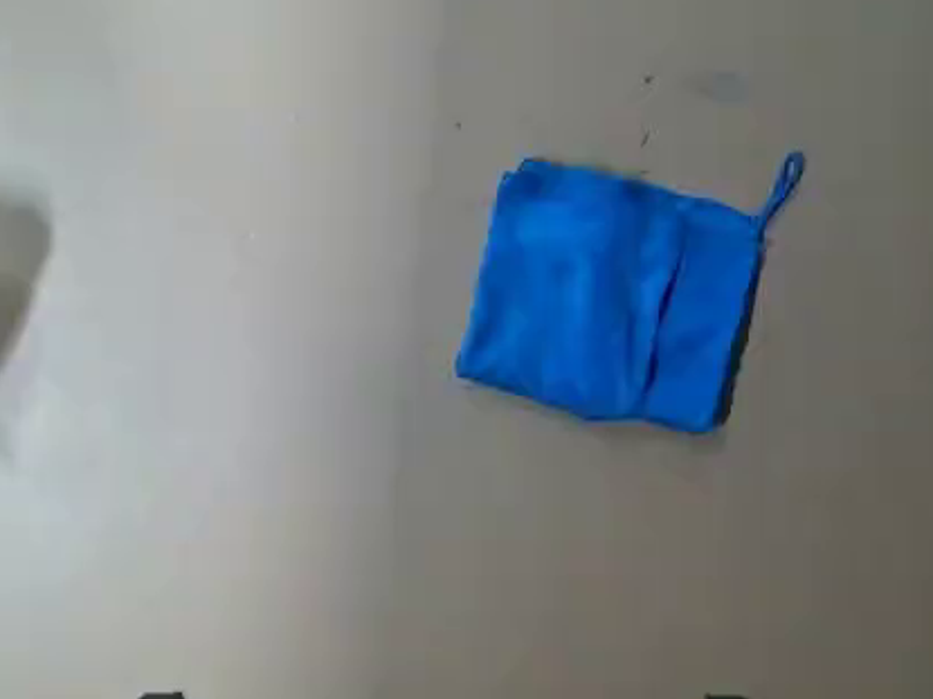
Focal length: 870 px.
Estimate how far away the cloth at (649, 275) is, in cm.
54.9
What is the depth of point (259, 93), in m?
0.551
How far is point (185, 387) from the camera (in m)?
0.580
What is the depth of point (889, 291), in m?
0.550
